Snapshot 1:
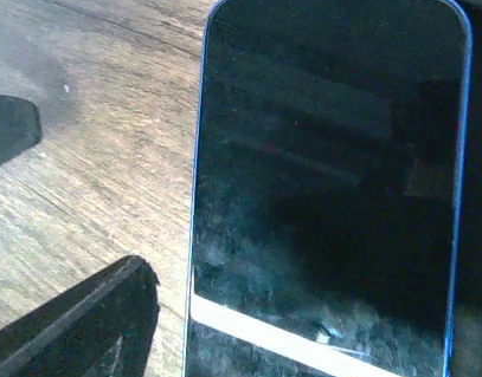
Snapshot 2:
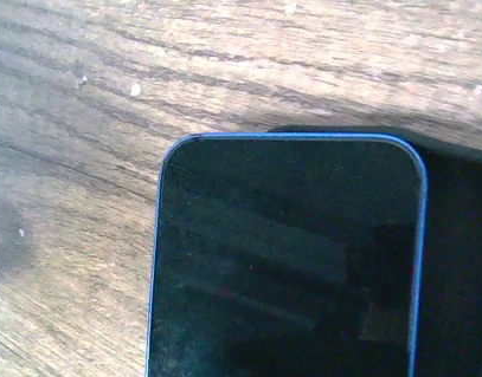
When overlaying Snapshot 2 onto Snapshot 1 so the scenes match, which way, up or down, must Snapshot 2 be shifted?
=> Up.
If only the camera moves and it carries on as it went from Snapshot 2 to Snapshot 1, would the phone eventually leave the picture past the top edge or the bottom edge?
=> The top edge.
